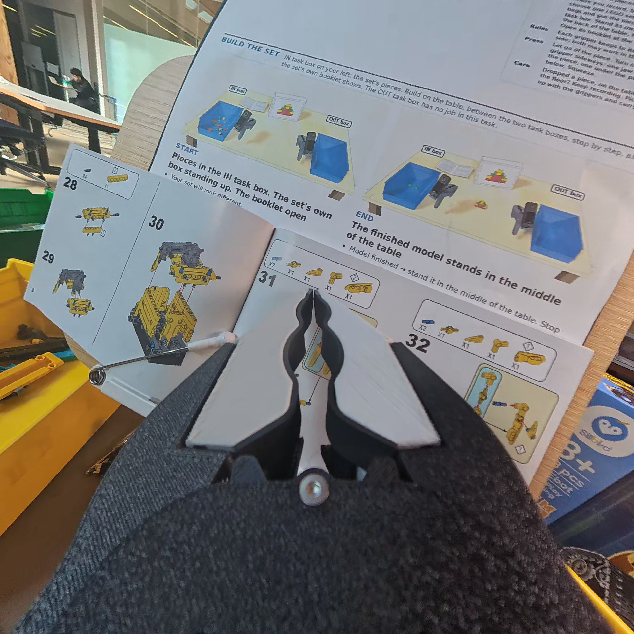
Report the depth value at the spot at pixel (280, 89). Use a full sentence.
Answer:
The photo places the spot at pixel (280, 89) at a depth of 6.8 in.
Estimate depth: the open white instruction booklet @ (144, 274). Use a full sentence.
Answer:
The distance between the lens and the open white instruction booklet @ (144, 274) is 6.7 in.
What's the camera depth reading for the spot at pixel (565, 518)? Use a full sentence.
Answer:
In this image, the depth of the spot at pixel (565, 518) is roughly 10.8 in.
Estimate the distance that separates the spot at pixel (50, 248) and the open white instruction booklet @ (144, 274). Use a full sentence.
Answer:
The distance of the spot at pixel (50, 248) from the open white instruction booklet @ (144, 274) is about 4.0 in.
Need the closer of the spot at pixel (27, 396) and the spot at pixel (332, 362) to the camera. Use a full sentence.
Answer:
Out of the spot at pixel (27, 396) and the spot at pixel (332, 362), closest to the camera is the spot at pixel (332, 362).
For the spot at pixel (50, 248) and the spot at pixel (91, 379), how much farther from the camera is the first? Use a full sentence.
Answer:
Depth-wise, the spot at pixel (50, 248) exceeds the spot at pixel (91, 379) by 1.2 in.
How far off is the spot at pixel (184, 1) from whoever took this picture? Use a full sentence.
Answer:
Looking through the camera, the spot at pixel (184, 1) is about 144.3 in away.
